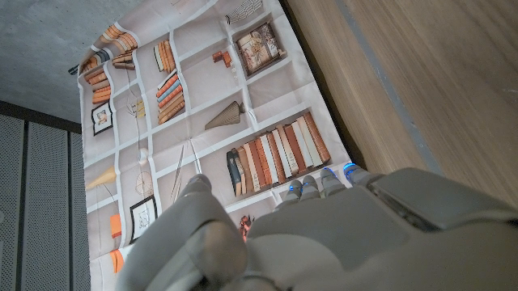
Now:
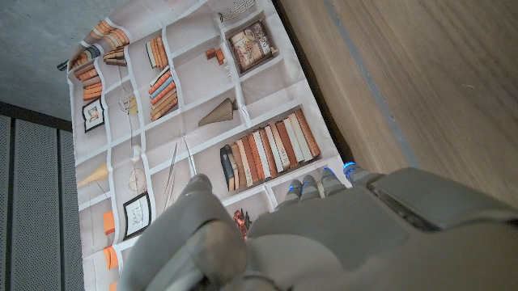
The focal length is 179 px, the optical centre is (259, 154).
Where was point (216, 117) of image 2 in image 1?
[223, 120]
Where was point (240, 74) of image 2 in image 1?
[247, 77]
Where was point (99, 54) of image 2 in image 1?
[108, 58]
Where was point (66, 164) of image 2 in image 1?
[76, 167]
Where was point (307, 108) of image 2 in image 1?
[317, 111]
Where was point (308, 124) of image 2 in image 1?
[317, 127]
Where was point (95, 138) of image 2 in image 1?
[104, 141]
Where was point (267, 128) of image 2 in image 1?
[275, 131]
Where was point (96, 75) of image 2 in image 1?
[105, 79]
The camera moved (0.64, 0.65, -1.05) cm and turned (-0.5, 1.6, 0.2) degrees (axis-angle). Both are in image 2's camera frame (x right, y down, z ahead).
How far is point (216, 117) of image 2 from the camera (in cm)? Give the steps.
Match in image 1: (223, 120)
Lens distortion: small
With the camera's turn undone = (223, 120) rotated by (0.5, -1.6, -0.2) degrees = (218, 118)
Disparity in x = 218 - 216 = 2 px, too small to triangulate
Depth by eye ≈ 54.1 cm
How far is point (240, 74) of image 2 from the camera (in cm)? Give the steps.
Match in image 1: (247, 77)
Lens distortion: small, but non-square pixels can throw off triangulation
Depth by eye ≈ 56.1 cm
